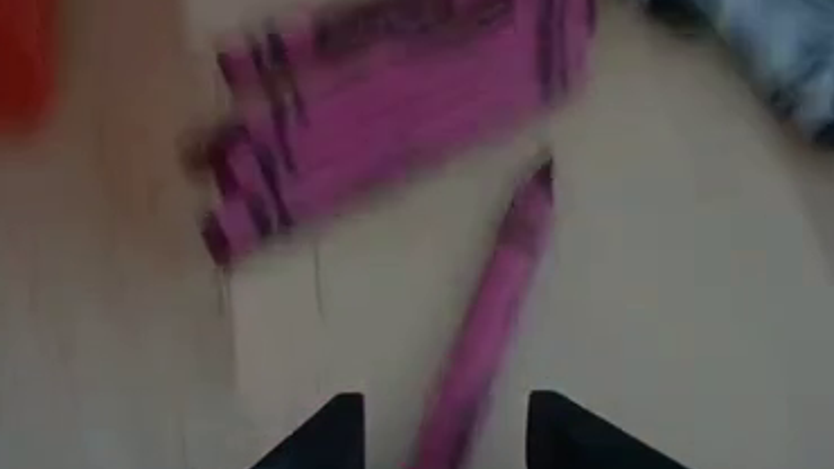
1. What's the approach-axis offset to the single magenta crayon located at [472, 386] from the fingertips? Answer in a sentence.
Counting only the direction the gripper points, the single magenta crayon located at [472, 386] is ahead of the jaw tips by 1.1 centimeters.
